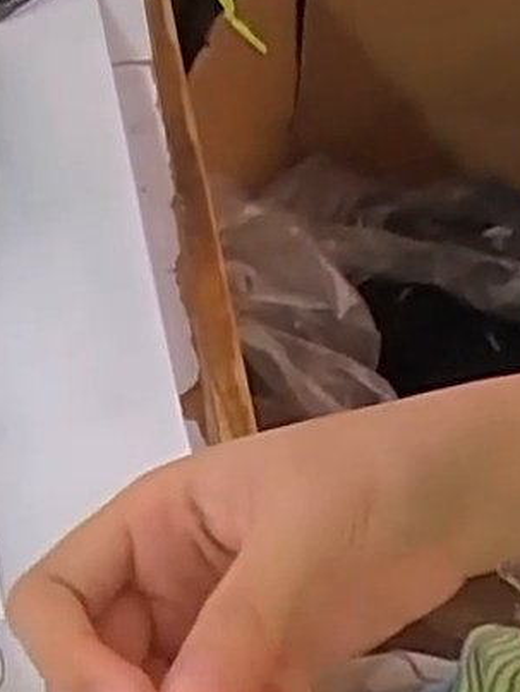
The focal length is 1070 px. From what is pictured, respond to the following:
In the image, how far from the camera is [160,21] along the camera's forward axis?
692 millimetres

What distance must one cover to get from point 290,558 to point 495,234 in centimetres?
105.3

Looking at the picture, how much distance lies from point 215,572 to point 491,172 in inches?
42.74

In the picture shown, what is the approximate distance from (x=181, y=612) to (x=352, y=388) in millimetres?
502

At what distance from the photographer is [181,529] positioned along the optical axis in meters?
0.26

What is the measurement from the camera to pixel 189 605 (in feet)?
0.85

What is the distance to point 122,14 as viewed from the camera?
705 mm

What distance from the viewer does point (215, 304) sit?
546 millimetres

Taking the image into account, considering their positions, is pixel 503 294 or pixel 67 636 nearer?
pixel 67 636

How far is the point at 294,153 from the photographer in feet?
4.19

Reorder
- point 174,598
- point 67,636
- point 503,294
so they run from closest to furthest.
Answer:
point 67,636 → point 174,598 → point 503,294

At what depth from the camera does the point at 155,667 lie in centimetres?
26.2

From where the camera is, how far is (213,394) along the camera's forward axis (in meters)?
0.51

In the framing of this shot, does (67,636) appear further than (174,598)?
No

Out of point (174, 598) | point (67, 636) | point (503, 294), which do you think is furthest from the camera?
point (503, 294)

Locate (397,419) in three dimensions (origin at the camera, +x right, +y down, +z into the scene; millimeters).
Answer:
(35, 19, 283)

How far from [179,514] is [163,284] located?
1.002 ft

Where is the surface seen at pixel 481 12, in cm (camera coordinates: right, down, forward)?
(21.3, -32.2, 104.3)

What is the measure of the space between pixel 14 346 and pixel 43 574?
301 mm

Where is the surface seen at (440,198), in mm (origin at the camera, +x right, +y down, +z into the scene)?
(210, -174, 1274)

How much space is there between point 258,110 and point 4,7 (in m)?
0.51

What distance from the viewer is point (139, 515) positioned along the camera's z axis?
0.26 metres
